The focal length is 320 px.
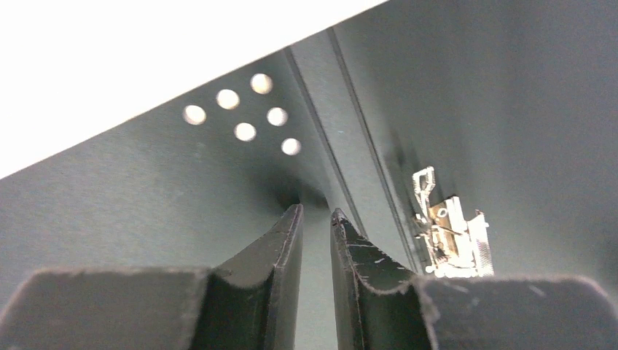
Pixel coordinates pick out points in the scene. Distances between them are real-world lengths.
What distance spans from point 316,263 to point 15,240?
13.2 centimetres

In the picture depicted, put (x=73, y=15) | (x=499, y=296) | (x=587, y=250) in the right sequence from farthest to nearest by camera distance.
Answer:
(x=587, y=250), (x=73, y=15), (x=499, y=296)

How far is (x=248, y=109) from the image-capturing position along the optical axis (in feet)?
0.435

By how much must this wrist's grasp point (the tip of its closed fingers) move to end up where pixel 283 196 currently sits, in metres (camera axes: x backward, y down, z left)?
(-0.001, -0.009, 0.015)

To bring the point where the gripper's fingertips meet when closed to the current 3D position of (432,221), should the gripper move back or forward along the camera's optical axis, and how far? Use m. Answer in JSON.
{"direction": "forward", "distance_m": 0.024}

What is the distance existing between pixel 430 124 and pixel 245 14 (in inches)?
3.86

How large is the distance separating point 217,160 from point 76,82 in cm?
5.8

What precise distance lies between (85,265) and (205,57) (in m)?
0.106

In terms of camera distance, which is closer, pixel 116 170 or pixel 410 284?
pixel 410 284

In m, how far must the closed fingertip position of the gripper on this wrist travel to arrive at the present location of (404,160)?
0.054

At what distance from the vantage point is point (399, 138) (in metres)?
0.154

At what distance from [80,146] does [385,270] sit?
0.406 ft

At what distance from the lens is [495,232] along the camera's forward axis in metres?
0.191

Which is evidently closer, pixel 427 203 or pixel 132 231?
pixel 132 231

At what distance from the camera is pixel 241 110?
0.132 m

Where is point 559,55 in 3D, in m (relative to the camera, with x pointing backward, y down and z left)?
(-0.160, -0.062, -0.126)

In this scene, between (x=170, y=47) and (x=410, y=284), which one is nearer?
(x=410, y=284)

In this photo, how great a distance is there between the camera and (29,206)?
4.95 inches

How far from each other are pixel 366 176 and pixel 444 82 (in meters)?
0.058

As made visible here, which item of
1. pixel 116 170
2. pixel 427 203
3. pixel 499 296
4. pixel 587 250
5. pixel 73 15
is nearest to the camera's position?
pixel 499 296

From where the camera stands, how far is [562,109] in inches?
6.77

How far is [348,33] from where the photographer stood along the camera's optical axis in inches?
5.19

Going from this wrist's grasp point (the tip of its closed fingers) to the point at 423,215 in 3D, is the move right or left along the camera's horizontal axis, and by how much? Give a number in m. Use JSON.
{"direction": "right", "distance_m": 0.060}

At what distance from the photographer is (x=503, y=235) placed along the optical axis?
0.638 ft

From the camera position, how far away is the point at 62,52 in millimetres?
111

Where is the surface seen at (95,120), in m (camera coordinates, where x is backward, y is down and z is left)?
(-0.121, -0.021, 0.085)

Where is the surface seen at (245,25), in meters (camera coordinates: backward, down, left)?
(-0.122, -0.058, 0.027)
